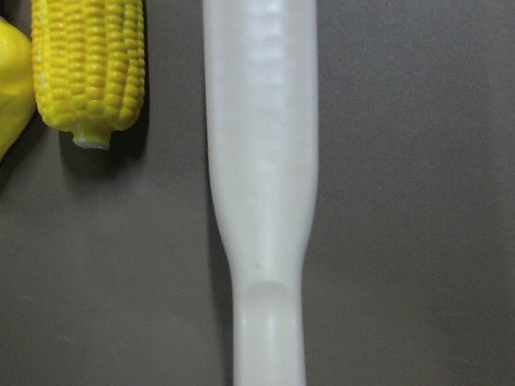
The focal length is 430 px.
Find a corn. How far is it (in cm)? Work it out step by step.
Location: (90, 65)
Endpoints: (33, 74), (144, 74)
Apparent span = 144 - 33 = 111 px
Real span ≈ 4.9 cm
Depth = focal length * real span / apparent span = 430 * 4.9 / 111 = 19.0 cm
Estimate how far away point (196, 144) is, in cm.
22.5
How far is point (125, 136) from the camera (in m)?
0.232
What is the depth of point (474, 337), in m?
0.207
